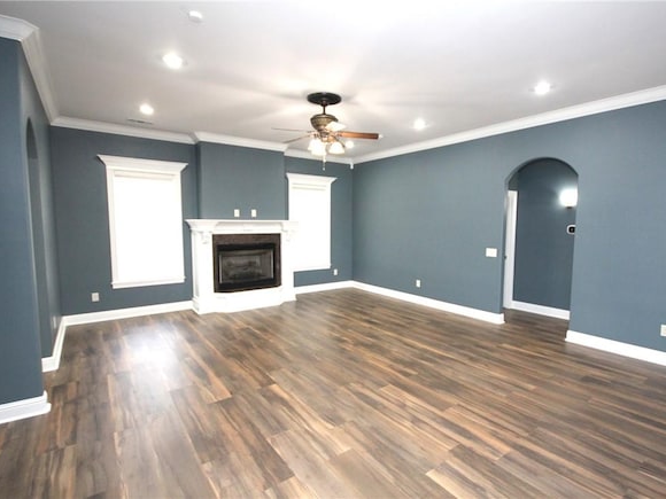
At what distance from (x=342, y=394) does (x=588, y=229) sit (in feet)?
11.5

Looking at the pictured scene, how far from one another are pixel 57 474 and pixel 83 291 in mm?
3692

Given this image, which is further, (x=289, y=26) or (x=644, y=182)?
(x=644, y=182)

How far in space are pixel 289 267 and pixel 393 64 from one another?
428 cm

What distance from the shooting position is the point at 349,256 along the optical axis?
7.88 metres

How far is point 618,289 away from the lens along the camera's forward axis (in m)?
3.85

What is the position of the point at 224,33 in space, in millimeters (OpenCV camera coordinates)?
(-796, -1588, 2571)

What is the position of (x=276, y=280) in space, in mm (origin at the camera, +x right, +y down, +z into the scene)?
(-1039, 569, 6387)

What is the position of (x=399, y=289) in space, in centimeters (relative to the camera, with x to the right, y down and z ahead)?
(129, 79, 672)

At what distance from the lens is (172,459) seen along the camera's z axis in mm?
2231

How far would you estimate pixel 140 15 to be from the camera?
2.37 m

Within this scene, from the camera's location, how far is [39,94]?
12.1 feet

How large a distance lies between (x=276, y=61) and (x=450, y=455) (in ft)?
10.8

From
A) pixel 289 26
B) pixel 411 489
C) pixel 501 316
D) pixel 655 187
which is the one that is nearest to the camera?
pixel 411 489

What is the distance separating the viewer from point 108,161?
5181 mm

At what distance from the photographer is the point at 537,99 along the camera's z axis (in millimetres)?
3778

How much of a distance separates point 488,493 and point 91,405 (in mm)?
3023

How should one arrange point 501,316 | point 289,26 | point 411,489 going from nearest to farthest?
point 411,489 < point 289,26 < point 501,316

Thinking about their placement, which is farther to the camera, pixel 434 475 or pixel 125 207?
pixel 125 207

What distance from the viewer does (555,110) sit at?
4175 mm

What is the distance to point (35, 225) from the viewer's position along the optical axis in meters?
3.43

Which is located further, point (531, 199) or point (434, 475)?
point (531, 199)

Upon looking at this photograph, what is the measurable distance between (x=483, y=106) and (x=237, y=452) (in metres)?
4.26
